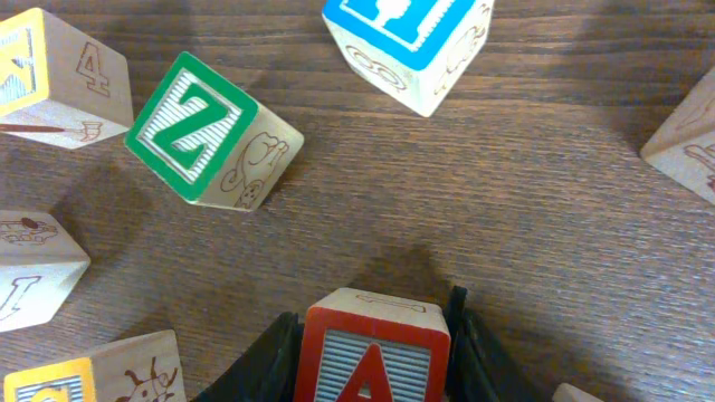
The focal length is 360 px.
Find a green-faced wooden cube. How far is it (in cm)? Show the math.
Pixel: (197, 126)
Edges: (175, 192), (246, 93)
Apparent size = sqrt((246 - 175)^2 + (192 - 93)^2) = 122 px
Physical size: about 3.1 cm
Depth = focal length * physical size / apparent size = 360 * 3.1 / 122 = 9.1 cm
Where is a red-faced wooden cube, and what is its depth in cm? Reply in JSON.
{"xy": [374, 357], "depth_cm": 7.4}
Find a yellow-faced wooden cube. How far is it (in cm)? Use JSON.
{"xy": [56, 77], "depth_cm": 10.8}
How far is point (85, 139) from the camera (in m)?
0.134
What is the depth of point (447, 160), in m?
0.107
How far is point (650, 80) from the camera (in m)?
0.097
